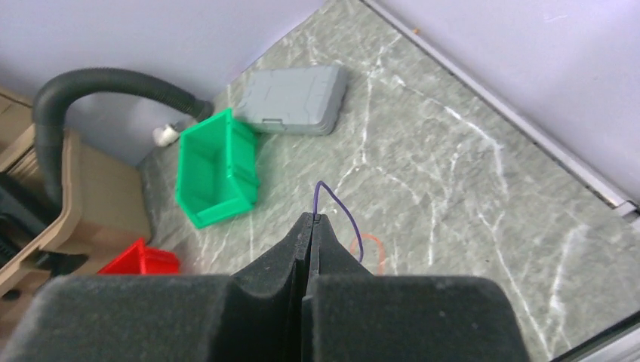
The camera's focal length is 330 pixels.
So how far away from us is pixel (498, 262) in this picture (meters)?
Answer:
The camera is 0.372 meters from pixel (498, 262).
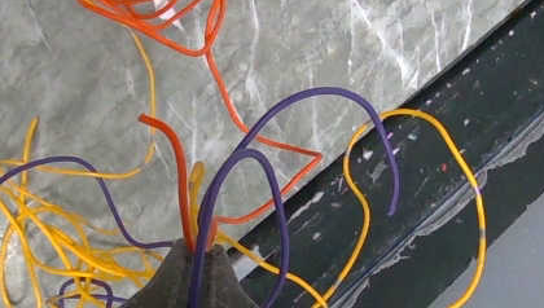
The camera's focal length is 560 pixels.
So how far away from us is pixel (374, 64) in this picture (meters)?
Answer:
The camera is 0.303 meters from pixel (374, 64).
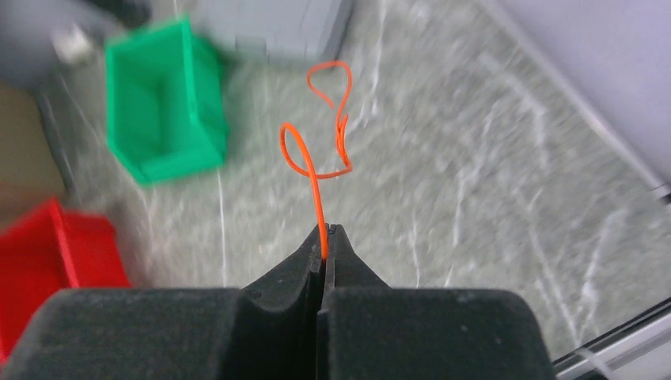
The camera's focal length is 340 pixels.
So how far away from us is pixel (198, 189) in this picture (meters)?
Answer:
The camera is 0.451 meters from pixel (198, 189).
